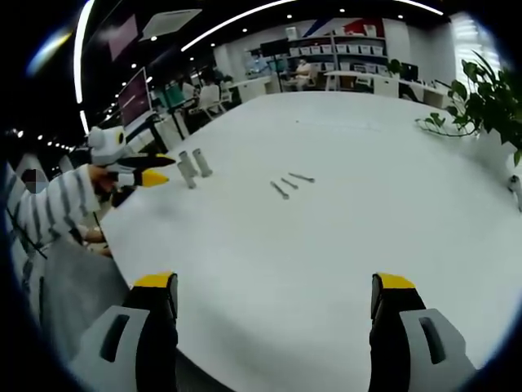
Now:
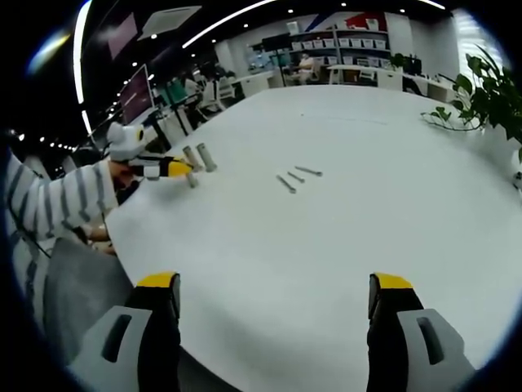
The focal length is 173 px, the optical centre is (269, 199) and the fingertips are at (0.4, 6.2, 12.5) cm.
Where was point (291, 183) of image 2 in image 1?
[285, 189]
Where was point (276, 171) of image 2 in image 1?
[270, 177]
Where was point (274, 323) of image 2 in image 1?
[270, 325]
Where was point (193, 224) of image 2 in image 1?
[189, 227]
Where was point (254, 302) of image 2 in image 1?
[250, 303]
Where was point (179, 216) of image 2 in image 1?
[174, 220]
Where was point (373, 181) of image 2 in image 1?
[366, 187]
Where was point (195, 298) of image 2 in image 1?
[192, 299]
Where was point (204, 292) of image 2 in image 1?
[200, 293]
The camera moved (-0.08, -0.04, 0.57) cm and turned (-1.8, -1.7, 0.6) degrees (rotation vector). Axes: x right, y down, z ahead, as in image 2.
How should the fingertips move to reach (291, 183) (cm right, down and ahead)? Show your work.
In image 1: (285, 189)
Lens distortion: small
Corrected for the turn = (285, 189) rotated by (1.8, 1.7, -0.6) degrees = (290, 183)
Parallax in x = 290 - 291 = -1 px, too small to triangulate
Depth: about 26.8 cm
Right of the camera: about 3.6 cm
Down from the camera: about -2.5 cm
Offset = (right, down, depth) - fingertips = (3.6, -2.5, 26.8) - (0.4, 6.2, 12.5) = (3.2, -8.7, 14.3) cm
If I closed now, would that point be between the fingertips? no
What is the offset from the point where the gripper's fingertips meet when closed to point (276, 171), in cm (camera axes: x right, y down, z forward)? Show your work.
In image 1: (270, 177)
Lens distortion: small
Corrected for the turn = (270, 177) rotated by (1.8, 1.7, -0.6) degrees = (275, 171)
Parallax in x = 275 - 276 = -1 px, too small to triangulate
Depth: about 30.2 cm
Right of the camera = (x - centre x) * depth / focal length = (276 - 269) * 30.2 / 173 = 1.2 cm
Down from the camera = (y - centre y) * depth / focal length = (171 - 199) * 30.2 / 173 = -4.9 cm
Offset = (right, down, depth) - fingertips = (1.2, -4.9, 30.2) - (0.4, 6.2, 12.5) = (0.8, -11.1, 17.7) cm
If I closed now, would that point be between the fingertips? no
